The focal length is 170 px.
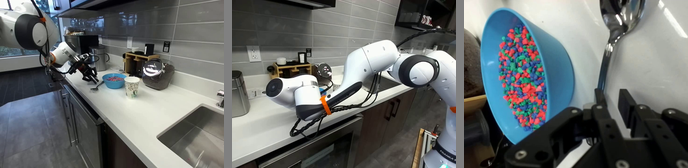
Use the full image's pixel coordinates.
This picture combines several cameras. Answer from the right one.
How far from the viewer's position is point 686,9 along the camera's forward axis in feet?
0.430

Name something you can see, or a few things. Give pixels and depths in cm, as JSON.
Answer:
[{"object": "bowl", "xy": [559, 70], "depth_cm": 18.6}]

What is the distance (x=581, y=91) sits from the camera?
0.224 m

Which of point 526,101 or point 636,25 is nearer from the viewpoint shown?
point 636,25

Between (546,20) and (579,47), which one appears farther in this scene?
(546,20)

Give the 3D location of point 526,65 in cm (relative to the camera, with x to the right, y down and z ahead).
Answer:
(-6.7, -2.4, 23.0)

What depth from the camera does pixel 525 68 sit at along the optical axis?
9.19 inches

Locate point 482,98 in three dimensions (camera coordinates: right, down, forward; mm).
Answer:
(-232, 35, 431)

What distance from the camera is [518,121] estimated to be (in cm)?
26.5

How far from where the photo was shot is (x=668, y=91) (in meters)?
0.149

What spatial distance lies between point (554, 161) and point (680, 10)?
5.63 inches

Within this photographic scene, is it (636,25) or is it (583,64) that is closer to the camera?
(636,25)

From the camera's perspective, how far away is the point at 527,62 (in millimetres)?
228

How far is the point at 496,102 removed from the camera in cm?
28.2

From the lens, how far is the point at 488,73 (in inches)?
11.09

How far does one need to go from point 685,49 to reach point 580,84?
0.124 metres

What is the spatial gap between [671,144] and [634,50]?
0.105 metres

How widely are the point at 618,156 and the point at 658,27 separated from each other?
121 millimetres
